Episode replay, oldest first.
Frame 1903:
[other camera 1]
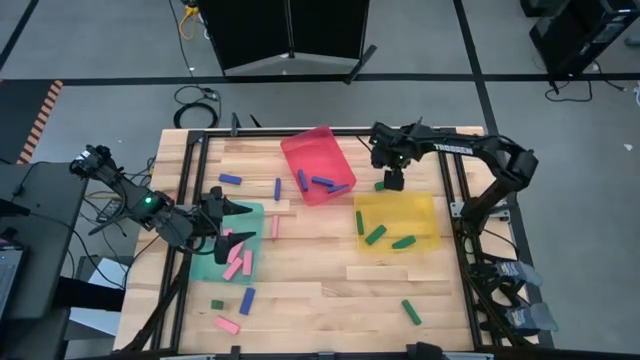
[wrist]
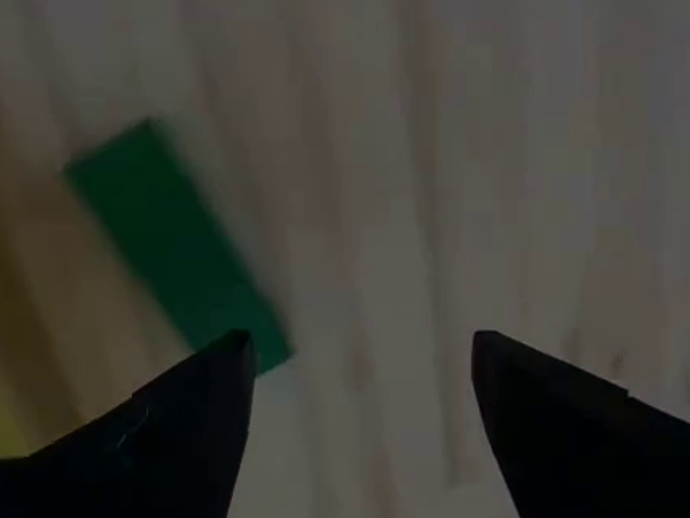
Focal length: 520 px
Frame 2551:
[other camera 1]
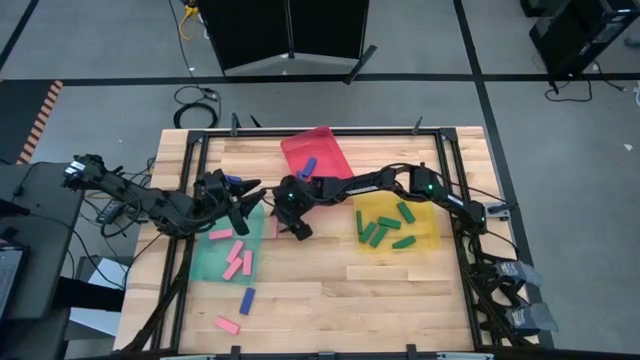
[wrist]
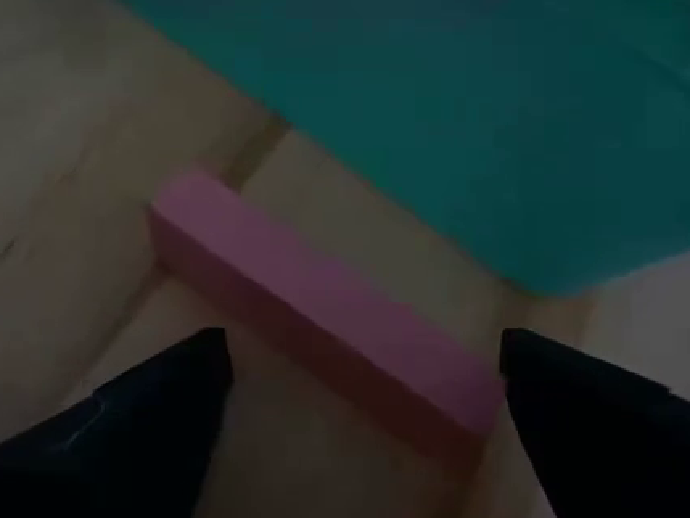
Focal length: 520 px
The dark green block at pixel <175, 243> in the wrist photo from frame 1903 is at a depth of 0.14 m.
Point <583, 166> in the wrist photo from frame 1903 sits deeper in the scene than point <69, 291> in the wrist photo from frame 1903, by 0.03 m.
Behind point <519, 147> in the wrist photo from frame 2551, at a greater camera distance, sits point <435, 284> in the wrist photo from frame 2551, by 0.02 m.
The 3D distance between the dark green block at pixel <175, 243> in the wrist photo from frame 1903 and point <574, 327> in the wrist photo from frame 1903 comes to 0.14 m.
